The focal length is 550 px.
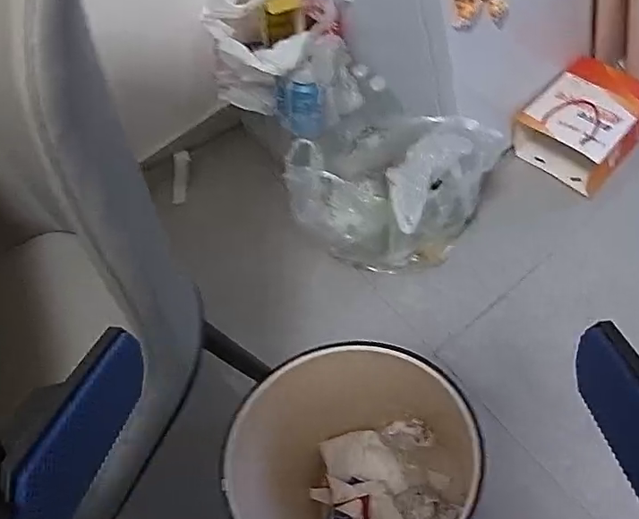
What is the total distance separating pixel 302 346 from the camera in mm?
1021

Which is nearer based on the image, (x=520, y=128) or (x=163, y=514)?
(x=163, y=514)

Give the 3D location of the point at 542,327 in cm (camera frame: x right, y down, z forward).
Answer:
(38.7, 12.8, 90.7)

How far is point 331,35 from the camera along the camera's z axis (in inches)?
39.94

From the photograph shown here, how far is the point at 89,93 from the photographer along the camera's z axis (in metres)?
0.395

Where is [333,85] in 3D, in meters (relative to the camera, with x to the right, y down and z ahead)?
(0.024, -0.319, 0.978)

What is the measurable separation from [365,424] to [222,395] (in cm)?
41.2

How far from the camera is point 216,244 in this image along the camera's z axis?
120.9cm

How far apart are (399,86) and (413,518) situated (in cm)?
79.1

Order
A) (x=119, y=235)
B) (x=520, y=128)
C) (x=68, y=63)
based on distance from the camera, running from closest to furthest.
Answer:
(x=68, y=63) → (x=119, y=235) → (x=520, y=128)

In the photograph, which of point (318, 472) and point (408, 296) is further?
point (408, 296)

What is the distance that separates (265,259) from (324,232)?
20.0 centimetres

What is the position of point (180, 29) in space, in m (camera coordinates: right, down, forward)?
(-0.323, -0.508, 1.138)

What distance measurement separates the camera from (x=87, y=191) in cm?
40.0

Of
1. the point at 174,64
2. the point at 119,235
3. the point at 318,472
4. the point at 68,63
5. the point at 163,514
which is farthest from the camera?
the point at 174,64

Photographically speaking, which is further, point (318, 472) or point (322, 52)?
point (322, 52)

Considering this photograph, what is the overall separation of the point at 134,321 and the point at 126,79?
0.821 m

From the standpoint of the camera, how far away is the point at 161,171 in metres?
1.382

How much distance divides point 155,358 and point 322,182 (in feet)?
1.601

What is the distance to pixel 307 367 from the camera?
549 millimetres

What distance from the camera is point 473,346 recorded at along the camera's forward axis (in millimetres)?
930

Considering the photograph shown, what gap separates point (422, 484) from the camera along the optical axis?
65.0cm

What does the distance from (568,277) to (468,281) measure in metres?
0.189
